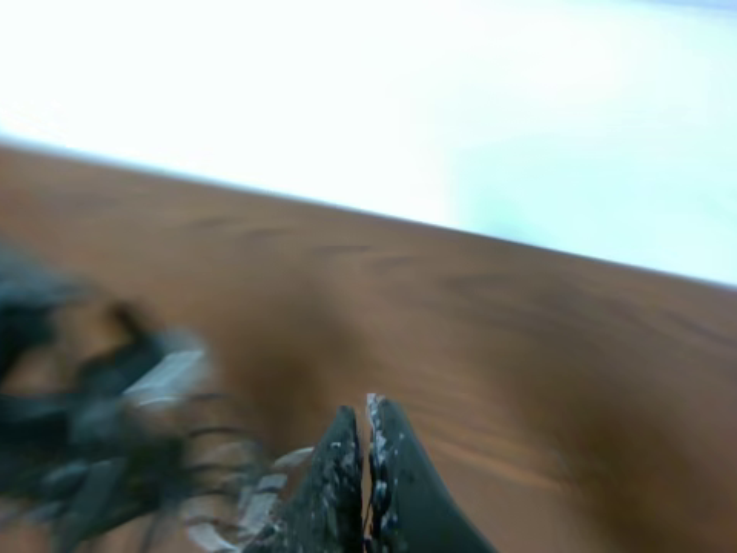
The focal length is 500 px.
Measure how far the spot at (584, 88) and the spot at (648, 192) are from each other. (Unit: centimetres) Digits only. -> 16.4
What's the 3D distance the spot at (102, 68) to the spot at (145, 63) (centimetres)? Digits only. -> 8.7
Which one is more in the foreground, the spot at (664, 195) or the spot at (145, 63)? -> spot at (664, 195)
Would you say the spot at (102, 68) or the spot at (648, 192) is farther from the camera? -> spot at (102, 68)
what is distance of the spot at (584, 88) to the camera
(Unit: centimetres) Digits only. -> 55.3
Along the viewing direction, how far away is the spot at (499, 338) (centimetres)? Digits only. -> 65.8
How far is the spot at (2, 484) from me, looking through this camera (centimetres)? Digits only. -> 24.6
